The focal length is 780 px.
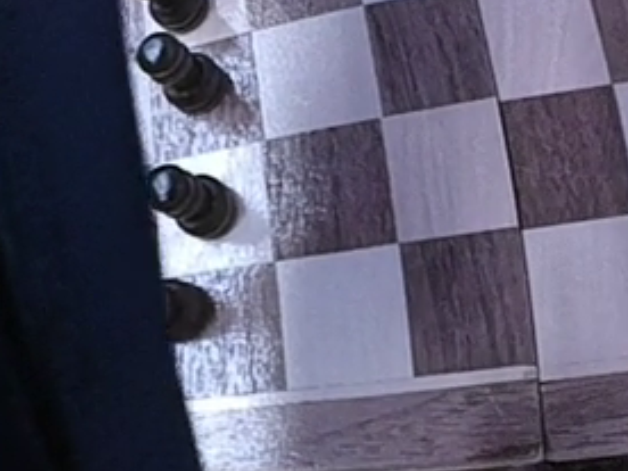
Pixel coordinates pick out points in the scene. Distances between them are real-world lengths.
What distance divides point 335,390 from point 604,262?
0.068 meters

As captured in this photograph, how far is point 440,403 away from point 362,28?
92 millimetres

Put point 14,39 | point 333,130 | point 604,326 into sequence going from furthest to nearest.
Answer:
1. point 333,130
2. point 604,326
3. point 14,39

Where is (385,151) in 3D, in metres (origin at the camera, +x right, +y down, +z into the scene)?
(0.017, -0.020, 0.184)

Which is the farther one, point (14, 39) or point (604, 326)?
point (604, 326)

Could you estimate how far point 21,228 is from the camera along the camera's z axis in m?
0.042

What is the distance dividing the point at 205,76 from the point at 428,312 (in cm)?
7.9

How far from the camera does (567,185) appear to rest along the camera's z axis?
172 millimetres

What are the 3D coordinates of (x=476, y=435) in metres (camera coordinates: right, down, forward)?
(0.037, 0.043, 0.167)

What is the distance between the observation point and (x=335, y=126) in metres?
0.188

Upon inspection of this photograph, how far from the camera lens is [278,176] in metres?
0.190

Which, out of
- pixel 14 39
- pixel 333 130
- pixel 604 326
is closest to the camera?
pixel 14 39

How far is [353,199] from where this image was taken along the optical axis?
184 millimetres

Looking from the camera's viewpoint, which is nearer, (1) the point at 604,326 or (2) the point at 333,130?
(1) the point at 604,326

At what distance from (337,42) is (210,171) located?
0.046 m

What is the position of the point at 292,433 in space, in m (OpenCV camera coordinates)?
(-0.005, 0.046, 0.177)

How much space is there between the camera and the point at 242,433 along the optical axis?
0.180 metres

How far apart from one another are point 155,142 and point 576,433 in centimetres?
12.6

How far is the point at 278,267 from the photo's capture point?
18.5 centimetres

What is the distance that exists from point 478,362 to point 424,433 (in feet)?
0.065

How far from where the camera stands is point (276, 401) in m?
0.180

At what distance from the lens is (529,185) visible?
17.4 cm

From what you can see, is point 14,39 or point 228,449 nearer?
point 14,39
